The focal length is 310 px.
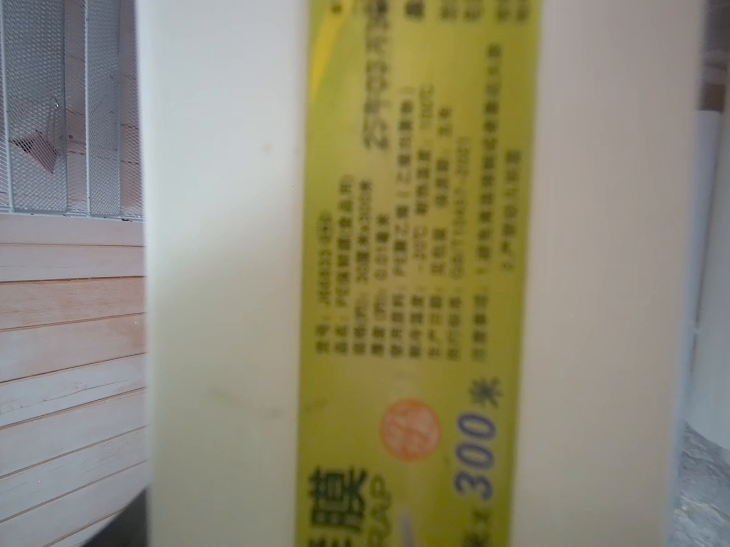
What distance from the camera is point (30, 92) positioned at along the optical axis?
0.37 m

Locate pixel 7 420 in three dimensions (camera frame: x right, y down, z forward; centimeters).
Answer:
(-50.1, 19.3, 41.6)

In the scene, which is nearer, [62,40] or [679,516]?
[679,516]

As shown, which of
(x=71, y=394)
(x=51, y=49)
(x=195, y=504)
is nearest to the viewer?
(x=195, y=504)

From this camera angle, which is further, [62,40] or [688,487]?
[62,40]

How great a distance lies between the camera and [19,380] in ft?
1.37

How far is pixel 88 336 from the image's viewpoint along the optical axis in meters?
0.47

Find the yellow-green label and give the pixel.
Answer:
[410,261]

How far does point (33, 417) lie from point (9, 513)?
5.50 inches

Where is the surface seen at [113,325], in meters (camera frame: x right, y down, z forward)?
(-0.409, 0.078, 0.487)

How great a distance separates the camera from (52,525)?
0.48 m

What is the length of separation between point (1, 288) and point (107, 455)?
30.8 cm

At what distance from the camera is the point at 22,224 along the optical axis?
0.40 meters

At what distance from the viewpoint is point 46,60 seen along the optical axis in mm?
374

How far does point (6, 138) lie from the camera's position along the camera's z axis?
359mm

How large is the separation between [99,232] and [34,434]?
0.961 ft

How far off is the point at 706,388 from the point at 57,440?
76.8cm

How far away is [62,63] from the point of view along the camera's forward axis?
0.39 m
